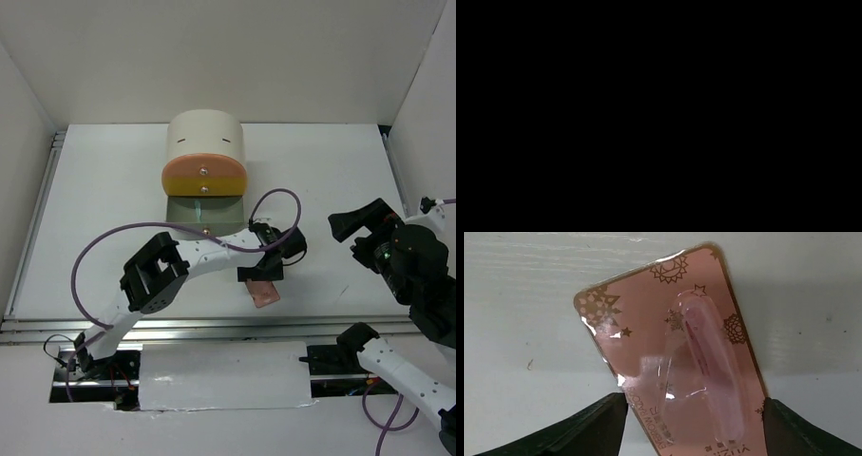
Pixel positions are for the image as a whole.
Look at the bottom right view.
### How far is the fingertip position from the flat pink palette at (681, 355)? Reply in plain English.
Around 2.6 centimeters, I'd say.

